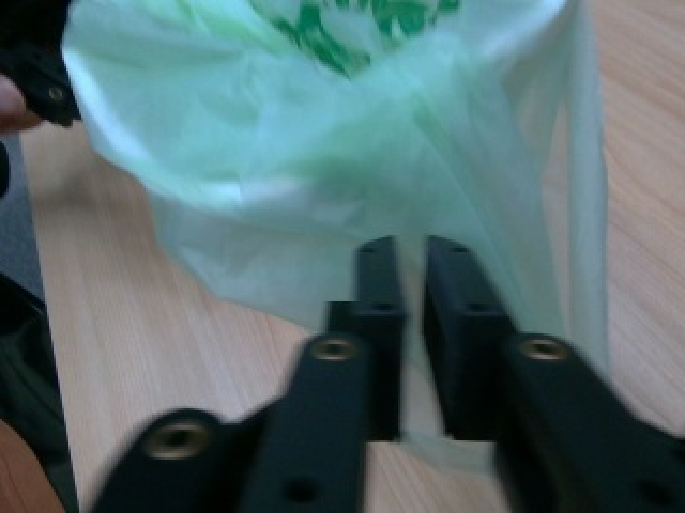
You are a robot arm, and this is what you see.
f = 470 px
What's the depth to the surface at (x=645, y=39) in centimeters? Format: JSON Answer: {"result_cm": 30.9}
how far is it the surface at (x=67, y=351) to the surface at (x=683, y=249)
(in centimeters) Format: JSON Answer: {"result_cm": 34.5}
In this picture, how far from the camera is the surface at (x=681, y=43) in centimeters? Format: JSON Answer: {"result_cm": 30.1}
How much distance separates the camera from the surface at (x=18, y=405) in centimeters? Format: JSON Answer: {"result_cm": 31.4}
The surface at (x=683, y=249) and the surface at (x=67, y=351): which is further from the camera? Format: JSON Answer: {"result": "surface at (x=67, y=351)"}
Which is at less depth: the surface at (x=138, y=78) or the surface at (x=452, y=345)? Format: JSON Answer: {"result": "surface at (x=452, y=345)"}
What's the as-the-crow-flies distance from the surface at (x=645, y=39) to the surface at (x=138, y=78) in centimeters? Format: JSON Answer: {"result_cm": 33.4}
